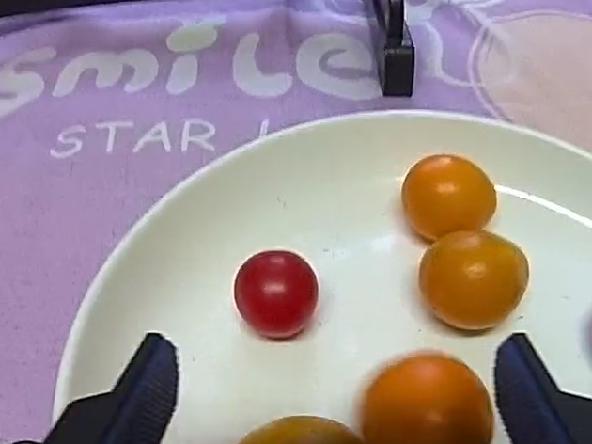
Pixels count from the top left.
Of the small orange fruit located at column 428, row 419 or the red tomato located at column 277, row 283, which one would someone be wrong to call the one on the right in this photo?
the red tomato

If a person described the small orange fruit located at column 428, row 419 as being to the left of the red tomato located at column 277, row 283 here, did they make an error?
yes

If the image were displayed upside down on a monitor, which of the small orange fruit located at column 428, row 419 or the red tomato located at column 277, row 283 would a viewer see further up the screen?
the small orange fruit

